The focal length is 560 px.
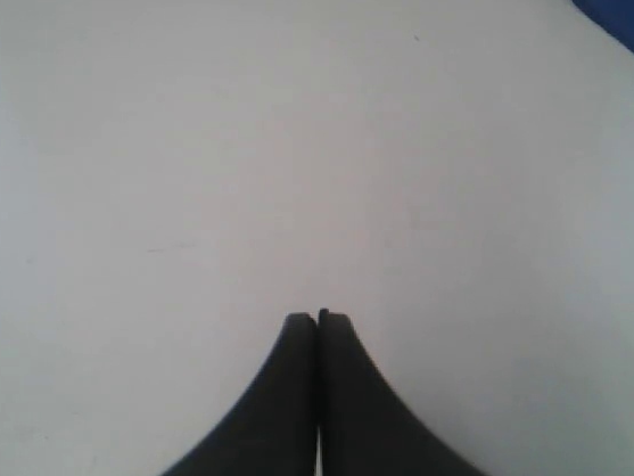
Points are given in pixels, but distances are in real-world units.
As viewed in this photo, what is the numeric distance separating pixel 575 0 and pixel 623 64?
75 millimetres

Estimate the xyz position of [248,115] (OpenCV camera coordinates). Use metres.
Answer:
(-0.042, -0.075, 0.338)

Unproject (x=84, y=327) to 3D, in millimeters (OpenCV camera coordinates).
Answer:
(-101, 39, 246)

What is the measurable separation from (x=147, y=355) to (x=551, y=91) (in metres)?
0.284

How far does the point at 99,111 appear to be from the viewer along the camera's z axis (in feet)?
1.118

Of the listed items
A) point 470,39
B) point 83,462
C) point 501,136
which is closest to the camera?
point 83,462

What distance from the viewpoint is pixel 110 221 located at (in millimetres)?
284

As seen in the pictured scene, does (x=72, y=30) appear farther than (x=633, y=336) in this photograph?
Yes

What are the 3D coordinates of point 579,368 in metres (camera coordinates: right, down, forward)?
(0.107, 0.053, 0.235)

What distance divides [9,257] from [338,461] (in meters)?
0.248

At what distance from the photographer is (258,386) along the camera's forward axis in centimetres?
8.7

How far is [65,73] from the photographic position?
36.5cm

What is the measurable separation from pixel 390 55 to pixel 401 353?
0.732 feet

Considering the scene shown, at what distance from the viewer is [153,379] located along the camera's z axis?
0.231m

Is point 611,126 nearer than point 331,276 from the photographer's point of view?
No

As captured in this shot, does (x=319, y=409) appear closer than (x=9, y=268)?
Yes

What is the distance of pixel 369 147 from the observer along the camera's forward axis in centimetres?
32.0

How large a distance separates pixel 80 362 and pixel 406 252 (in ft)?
0.501

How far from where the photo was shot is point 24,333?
9.60 inches

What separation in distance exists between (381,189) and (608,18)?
0.749 ft

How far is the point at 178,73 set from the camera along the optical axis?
366 mm

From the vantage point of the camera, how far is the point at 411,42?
0.388 m

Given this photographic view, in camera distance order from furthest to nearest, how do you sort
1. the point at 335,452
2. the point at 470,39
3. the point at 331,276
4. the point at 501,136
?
the point at 470,39 → the point at 501,136 → the point at 331,276 → the point at 335,452
